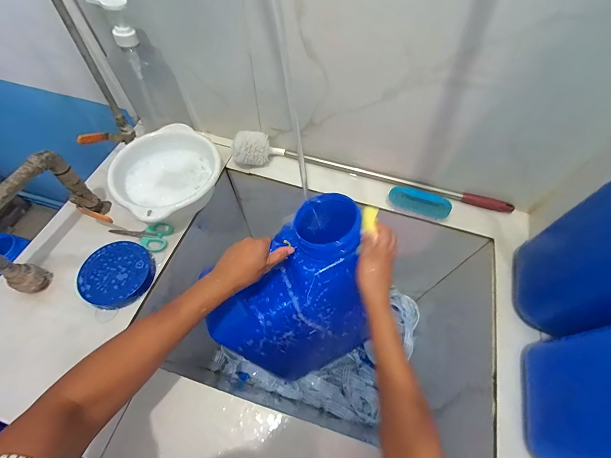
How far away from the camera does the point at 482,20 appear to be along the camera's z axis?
0.386 m

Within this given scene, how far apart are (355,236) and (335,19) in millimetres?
327

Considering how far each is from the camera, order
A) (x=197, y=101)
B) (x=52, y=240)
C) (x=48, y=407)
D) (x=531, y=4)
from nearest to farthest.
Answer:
(x=48, y=407) → (x=531, y=4) → (x=52, y=240) → (x=197, y=101)

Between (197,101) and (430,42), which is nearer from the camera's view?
(430,42)

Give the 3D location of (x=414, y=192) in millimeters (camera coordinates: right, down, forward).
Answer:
(221, -74, 605)

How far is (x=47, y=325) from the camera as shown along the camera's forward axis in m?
0.515

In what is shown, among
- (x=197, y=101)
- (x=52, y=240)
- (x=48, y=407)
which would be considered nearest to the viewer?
(x=48, y=407)

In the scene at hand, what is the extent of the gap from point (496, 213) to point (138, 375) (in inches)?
26.87

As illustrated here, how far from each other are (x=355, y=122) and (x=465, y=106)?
19.1cm

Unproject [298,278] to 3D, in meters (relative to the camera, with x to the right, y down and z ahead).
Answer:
(-0.012, 0.083, 0.506)

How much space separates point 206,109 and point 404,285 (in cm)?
74.9

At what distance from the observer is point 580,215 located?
42.3 centimetres

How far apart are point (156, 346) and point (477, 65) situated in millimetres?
571

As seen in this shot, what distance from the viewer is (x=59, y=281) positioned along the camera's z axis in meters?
0.538

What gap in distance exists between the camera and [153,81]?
60.0 cm

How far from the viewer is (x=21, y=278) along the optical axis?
1.572ft

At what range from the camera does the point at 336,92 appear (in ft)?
1.780

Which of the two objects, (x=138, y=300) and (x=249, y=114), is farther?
(x=249, y=114)

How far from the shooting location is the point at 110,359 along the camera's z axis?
33.1 cm

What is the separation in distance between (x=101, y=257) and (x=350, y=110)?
0.525m

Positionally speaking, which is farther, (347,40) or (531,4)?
(347,40)

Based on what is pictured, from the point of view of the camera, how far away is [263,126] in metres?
0.650

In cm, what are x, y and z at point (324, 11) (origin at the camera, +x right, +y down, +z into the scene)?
(2.7, -31.8, 43.9)
